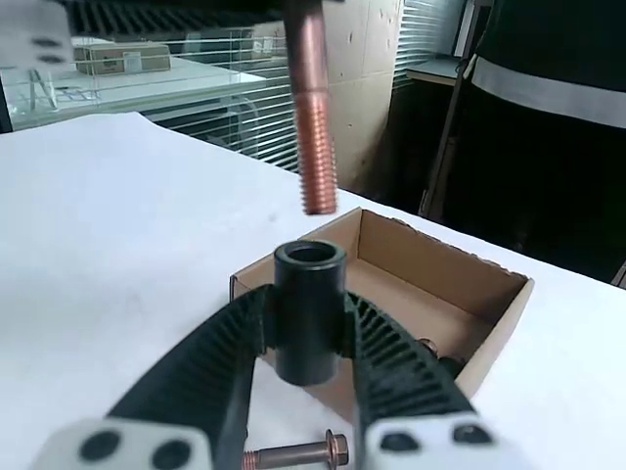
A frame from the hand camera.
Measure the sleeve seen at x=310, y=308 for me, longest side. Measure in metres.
0.043 m
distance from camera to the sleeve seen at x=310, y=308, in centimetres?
12.2 cm
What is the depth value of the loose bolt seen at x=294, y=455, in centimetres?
23.4 cm
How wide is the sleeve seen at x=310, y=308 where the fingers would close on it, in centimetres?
2.0 cm
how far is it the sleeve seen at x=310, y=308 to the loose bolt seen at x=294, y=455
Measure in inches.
5.8 in
